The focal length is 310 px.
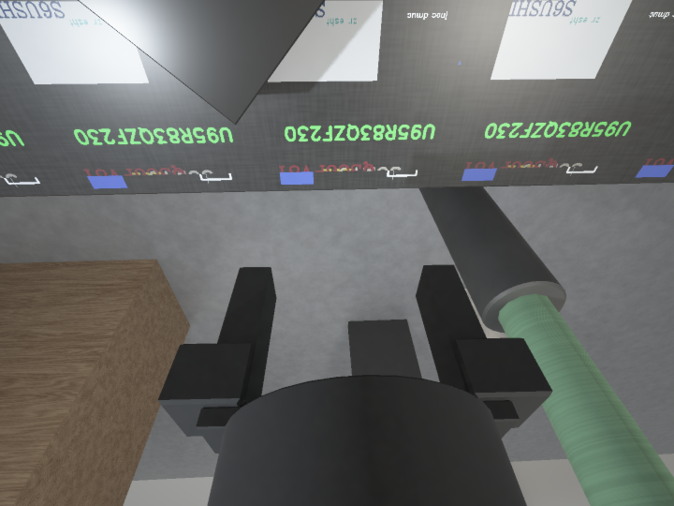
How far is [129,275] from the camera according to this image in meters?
1.41

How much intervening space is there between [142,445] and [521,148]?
1726 millimetres

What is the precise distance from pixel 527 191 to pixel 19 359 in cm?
204.2

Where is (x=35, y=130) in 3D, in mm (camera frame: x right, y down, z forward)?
(-214, -87, 223)

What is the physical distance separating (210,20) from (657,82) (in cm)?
29.2

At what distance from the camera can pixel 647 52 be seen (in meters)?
0.21

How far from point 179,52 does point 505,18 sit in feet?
0.62

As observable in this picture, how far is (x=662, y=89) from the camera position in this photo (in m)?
0.22

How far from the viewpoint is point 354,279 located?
165.0cm

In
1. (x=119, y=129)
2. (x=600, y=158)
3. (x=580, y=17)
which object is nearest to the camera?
(x=580, y=17)

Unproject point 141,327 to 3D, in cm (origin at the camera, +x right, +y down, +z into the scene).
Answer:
(-84.6, 32.3, 136.1)

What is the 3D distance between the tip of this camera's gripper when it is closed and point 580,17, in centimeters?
21.9

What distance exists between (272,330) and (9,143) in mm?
1773

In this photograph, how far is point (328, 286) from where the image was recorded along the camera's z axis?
1.67 metres

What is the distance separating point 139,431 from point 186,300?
0.62 meters

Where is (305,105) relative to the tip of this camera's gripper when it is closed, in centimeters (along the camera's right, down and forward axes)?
(-2.6, -11.5, 7.3)

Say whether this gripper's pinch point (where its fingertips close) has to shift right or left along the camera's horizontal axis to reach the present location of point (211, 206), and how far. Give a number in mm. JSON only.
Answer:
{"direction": "left", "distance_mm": 535}

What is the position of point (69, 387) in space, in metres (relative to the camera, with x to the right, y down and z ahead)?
(-0.871, 0.438, 1.023)

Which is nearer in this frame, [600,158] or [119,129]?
[119,129]

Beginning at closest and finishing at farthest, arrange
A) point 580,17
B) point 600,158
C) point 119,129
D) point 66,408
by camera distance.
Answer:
point 580,17 → point 119,129 → point 600,158 → point 66,408

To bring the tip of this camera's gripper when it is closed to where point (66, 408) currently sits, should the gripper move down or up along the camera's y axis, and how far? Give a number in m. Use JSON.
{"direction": "down", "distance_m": 0.468}

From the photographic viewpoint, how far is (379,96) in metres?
0.22

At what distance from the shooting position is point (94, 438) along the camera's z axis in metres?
1.07

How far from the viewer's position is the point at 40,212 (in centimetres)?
130.7

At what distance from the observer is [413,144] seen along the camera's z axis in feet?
0.79

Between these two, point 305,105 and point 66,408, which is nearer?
point 305,105
